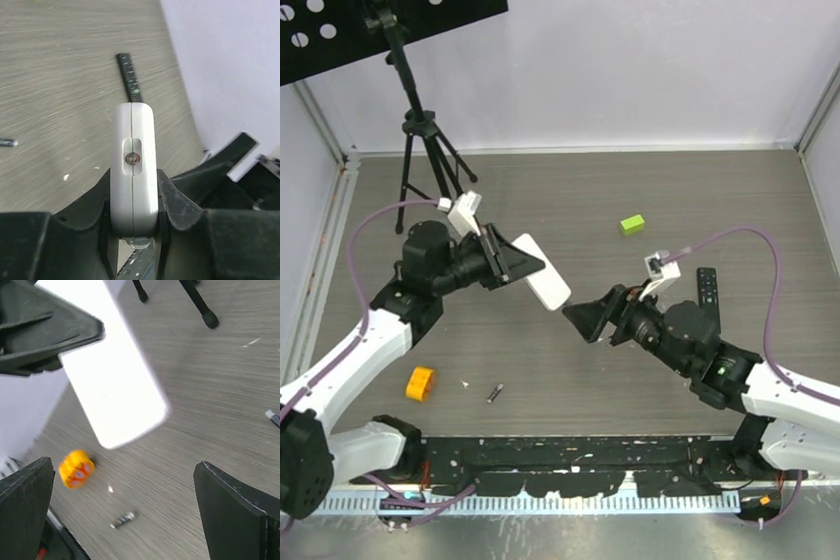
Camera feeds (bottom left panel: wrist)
the orange block seen at (76, 468) distance (gripper tips): 0.335 meters
